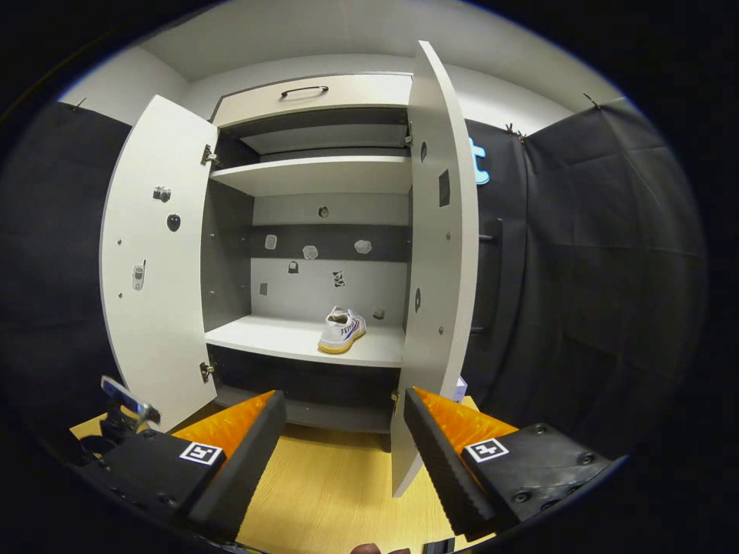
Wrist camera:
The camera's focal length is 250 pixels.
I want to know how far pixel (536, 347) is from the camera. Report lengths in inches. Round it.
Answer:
about 35 inches
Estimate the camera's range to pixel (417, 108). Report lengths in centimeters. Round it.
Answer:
about 32 centimeters
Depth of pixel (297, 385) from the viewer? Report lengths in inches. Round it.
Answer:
about 25 inches
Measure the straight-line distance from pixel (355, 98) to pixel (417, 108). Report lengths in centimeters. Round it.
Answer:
about 20 centimeters
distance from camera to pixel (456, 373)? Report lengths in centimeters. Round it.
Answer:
about 20 centimeters
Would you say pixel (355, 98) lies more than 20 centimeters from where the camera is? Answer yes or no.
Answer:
yes
